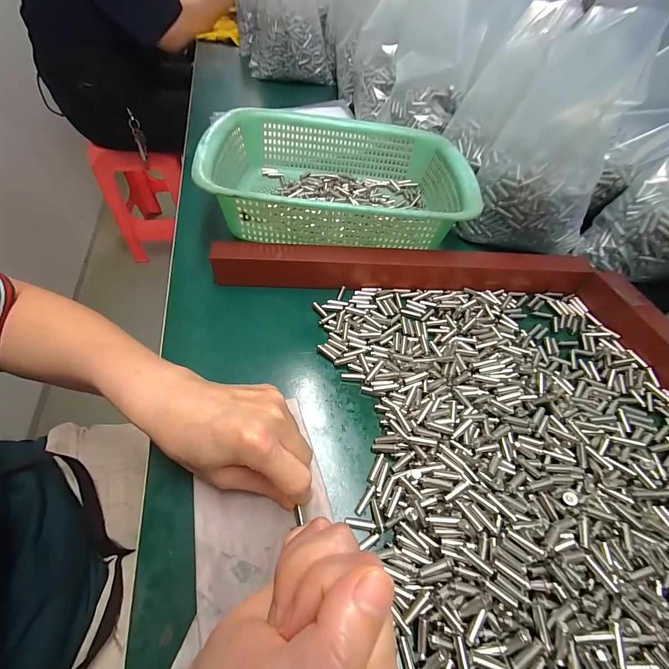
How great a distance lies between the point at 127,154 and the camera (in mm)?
1091

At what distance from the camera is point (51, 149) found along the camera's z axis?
1.088 metres

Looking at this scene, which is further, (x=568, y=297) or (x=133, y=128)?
(x=133, y=128)

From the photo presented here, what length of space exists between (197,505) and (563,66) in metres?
0.494

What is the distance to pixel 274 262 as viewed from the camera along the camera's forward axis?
31.1 cm

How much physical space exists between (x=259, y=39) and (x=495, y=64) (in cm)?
61.0

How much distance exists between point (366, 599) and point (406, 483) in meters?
0.128

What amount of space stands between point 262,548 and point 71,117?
1.391 metres

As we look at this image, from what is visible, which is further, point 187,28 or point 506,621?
point 187,28

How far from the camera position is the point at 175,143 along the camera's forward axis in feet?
3.529

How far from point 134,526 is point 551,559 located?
0.366m

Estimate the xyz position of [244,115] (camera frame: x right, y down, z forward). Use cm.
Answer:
(-11.7, -28.7, 41.0)

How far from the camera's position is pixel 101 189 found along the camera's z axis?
47.13 inches

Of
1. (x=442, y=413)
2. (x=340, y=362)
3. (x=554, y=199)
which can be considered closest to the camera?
(x=442, y=413)

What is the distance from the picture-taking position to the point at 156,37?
831mm

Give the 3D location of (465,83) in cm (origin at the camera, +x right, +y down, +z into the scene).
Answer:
(18.2, -34.8, 43.4)

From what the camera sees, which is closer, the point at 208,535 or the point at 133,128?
the point at 208,535

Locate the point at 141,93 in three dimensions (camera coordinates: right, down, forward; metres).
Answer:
(-0.584, -0.728, 0.944)

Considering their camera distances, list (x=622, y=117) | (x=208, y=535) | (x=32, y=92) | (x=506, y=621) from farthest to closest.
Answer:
(x=32, y=92)
(x=622, y=117)
(x=208, y=535)
(x=506, y=621)

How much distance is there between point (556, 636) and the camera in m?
0.167

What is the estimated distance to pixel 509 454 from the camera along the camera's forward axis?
245mm

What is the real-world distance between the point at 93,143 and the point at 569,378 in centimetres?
146.5

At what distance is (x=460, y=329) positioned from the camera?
30.6 cm
